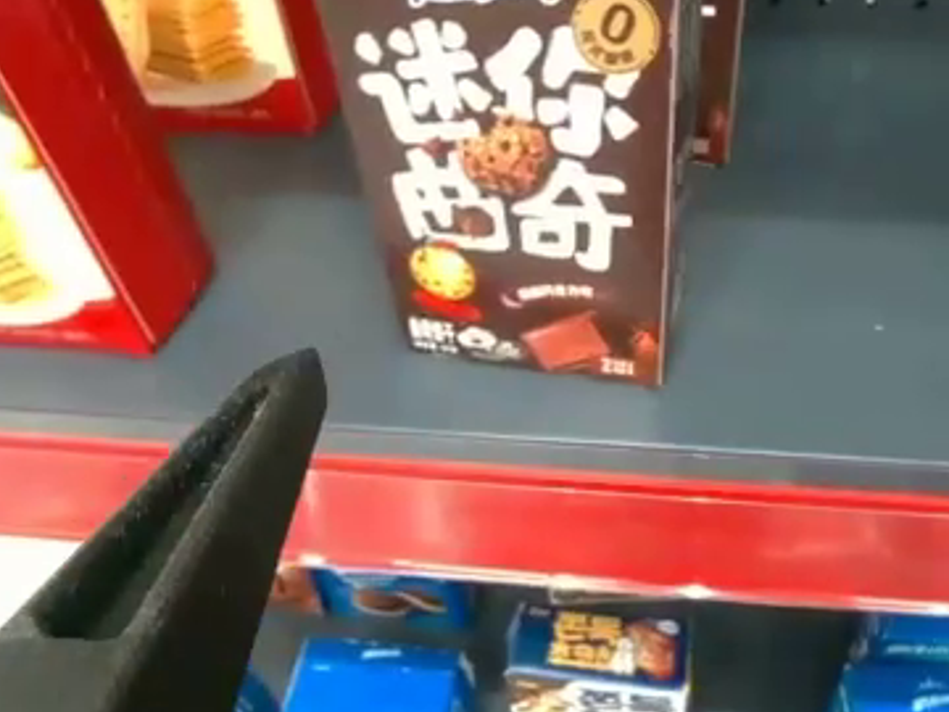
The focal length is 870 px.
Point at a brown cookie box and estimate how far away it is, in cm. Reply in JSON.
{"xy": [525, 151], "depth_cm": 21.7}
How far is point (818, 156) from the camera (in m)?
0.357
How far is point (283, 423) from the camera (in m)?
0.112
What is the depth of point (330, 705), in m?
0.528
